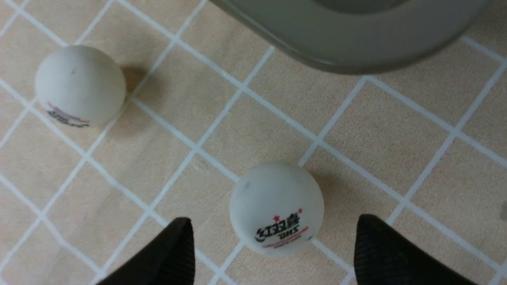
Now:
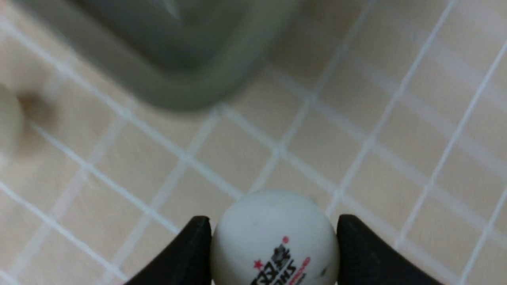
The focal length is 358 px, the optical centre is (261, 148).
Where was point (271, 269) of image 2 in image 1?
moved
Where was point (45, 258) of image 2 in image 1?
hidden
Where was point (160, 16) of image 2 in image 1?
out of view
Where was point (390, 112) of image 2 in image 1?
out of view
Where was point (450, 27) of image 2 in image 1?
out of view
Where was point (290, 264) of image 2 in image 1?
moved
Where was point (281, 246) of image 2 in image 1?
moved
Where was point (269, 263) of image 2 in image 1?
moved
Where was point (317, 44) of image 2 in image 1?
out of view
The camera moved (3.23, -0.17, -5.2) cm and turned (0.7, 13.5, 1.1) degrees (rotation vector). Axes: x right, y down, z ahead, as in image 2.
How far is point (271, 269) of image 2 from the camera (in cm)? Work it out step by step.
In image 1: it moved, so can't triangulate
Depth by eye ≈ 8.9 cm
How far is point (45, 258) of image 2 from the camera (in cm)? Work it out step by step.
In image 1: hidden, so can't triangulate
Depth by eye ≈ 21.5 cm
